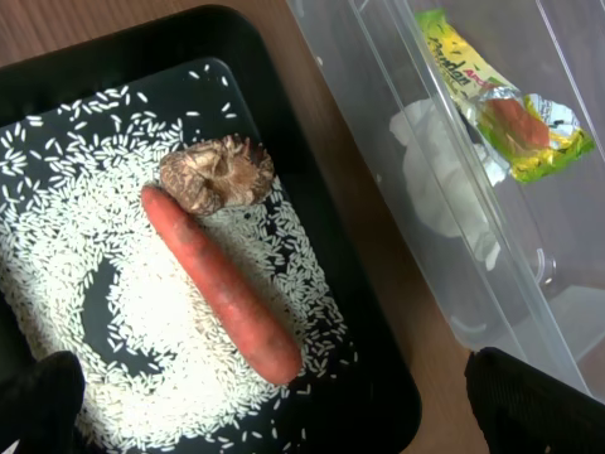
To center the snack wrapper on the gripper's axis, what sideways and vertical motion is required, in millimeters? 143 right, then 23 up
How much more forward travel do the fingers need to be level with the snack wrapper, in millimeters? 162
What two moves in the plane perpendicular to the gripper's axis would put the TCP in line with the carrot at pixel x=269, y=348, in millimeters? 3 left, then 86 down
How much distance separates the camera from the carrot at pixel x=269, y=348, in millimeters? 224
